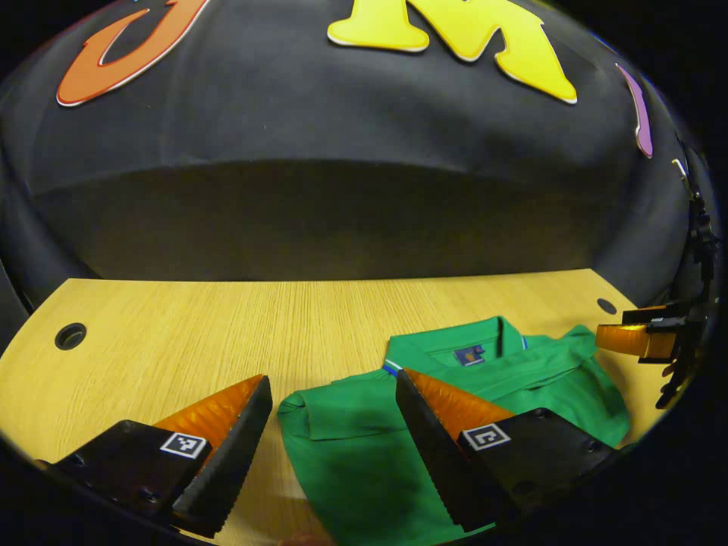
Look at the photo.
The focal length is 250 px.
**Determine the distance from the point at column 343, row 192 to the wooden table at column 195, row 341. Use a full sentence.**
The segment joining the point at column 343, row 192 and the wooden table at column 195, row 341 has a length of 0.258 m.

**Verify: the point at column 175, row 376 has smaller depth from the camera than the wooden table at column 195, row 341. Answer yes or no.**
yes

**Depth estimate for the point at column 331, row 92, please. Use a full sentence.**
The picture puts the point at column 331, row 92 at a depth of 0.159 m.

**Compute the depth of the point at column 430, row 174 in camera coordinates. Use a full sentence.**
The point at column 430, row 174 sits 0.238 m from the camera.

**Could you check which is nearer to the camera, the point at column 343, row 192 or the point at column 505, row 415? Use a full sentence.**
Between the point at column 505, row 415 and the point at column 343, row 192, the nearer to the camera turns out to be the point at column 505, row 415.

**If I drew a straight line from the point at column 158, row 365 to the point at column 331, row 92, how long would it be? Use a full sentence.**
Going straight from the point at column 158, row 365 to the point at column 331, row 92 covers 0.373 m.

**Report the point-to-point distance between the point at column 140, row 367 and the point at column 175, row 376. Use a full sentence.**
The distance of the point at column 140, row 367 from the point at column 175, row 376 is about 0.058 m.

